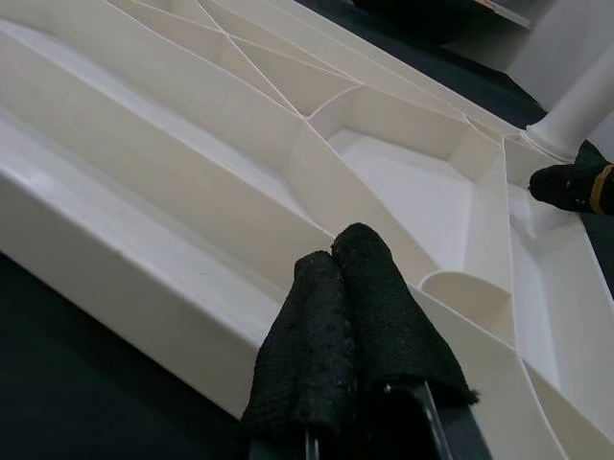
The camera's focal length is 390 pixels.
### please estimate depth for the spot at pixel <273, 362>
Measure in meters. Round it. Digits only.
0.06

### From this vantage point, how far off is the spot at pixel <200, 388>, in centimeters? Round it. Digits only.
11

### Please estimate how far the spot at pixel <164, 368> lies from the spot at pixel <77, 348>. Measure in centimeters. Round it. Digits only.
3

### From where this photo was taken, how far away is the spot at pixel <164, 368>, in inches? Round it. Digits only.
5

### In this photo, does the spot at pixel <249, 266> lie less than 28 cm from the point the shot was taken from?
Yep

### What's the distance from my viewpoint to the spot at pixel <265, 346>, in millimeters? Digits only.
66

